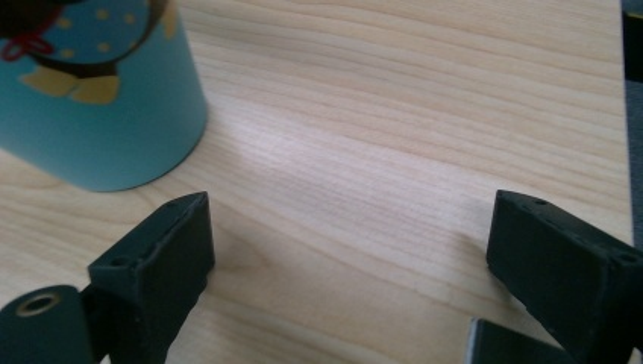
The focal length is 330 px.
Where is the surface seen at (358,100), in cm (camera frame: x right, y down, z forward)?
(1.6, -3.3, 13.4)

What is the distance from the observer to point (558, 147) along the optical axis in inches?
4.81

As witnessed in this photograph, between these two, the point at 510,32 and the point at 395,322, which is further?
the point at 510,32

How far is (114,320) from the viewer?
0.058 m

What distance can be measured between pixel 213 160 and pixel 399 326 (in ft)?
0.274

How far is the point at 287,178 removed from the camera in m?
0.117

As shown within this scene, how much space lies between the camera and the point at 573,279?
0.063 metres

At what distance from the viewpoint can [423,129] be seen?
12.7 cm

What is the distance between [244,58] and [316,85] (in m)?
0.036

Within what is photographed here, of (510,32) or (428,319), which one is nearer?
(428,319)

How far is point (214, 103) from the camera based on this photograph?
5.24 inches

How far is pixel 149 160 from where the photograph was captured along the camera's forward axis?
106 millimetres

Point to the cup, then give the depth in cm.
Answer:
[97, 97], 7.9 cm

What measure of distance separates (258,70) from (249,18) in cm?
3.6

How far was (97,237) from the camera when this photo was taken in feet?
0.348

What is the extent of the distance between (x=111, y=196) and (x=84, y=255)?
21 mm

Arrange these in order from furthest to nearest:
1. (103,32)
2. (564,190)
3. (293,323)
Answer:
(564,190), (293,323), (103,32)

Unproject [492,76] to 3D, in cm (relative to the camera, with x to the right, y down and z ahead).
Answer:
(7.4, -4.6, 14.0)
